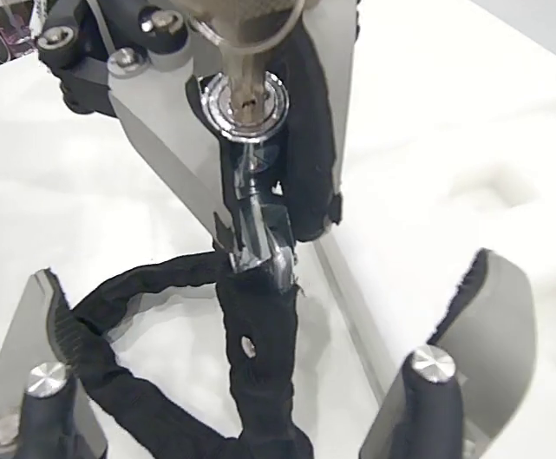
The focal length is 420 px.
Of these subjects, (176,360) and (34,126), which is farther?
(34,126)

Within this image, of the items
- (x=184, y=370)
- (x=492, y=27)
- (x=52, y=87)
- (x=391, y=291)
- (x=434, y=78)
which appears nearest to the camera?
(x=391, y=291)

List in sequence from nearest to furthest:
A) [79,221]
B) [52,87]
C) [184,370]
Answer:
[184,370], [79,221], [52,87]

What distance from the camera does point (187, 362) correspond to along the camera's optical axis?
0.25 m

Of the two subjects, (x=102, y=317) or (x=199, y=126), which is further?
(x=102, y=317)

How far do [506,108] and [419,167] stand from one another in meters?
0.08

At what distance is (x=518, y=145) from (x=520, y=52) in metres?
0.16

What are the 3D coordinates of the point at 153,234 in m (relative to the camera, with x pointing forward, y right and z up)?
(0.318, -0.098, -0.004)

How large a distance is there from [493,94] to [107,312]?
350 mm

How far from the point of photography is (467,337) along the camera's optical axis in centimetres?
8.1

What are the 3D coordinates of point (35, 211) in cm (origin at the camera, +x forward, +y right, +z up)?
(35.1, -21.5, 1.6)

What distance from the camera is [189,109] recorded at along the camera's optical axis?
94mm

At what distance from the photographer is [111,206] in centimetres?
34.3

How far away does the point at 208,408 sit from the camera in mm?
235

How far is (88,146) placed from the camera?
39.5 centimetres

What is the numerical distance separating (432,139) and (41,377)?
27.9 centimetres

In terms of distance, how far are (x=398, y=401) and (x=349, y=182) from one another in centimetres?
20.7

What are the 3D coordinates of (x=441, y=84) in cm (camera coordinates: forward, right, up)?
(37.4, 14.2, 12.7)

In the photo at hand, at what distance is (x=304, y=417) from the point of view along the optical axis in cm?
22.7

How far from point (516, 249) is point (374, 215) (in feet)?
0.27

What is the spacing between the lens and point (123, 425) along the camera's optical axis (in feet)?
0.69

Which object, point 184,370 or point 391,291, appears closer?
point 391,291

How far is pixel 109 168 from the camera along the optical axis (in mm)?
372
